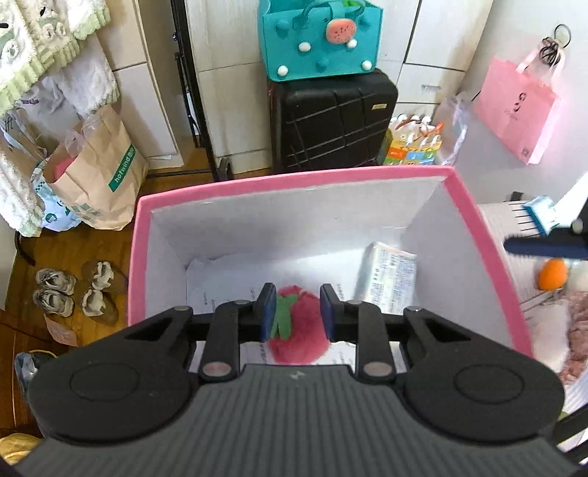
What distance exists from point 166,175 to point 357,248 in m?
1.025

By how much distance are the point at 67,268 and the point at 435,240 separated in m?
1.258

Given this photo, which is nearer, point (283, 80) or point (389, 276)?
point (389, 276)

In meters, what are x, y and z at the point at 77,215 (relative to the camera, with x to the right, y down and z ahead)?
(-0.711, -0.037, 0.684)

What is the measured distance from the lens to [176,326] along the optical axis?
0.081 m

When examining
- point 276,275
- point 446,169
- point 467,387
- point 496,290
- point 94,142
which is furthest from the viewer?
point 94,142

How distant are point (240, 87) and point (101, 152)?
0.476 m

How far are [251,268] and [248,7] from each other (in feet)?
2.295

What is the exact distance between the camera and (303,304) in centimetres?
17.4

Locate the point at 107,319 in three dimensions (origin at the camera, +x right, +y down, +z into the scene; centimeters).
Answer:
(-67.1, 33.2, 76.6)

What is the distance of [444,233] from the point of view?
18.3 cm

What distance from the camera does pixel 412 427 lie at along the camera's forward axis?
37 mm

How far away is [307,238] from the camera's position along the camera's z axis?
0.701 ft

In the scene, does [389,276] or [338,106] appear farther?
[338,106]

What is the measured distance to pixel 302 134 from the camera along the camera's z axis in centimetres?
71.0

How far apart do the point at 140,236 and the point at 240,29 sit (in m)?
0.728

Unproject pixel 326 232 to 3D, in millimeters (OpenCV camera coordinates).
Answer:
(24, 5, 211)

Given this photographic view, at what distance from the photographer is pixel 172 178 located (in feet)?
3.530

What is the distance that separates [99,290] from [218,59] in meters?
0.873

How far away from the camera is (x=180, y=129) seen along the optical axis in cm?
103.5

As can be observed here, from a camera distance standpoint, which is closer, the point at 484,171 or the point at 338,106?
the point at 338,106

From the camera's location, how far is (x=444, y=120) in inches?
38.63

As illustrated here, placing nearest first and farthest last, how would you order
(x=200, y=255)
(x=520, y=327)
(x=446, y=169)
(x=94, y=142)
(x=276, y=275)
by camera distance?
(x=520, y=327) < (x=446, y=169) < (x=200, y=255) < (x=276, y=275) < (x=94, y=142)
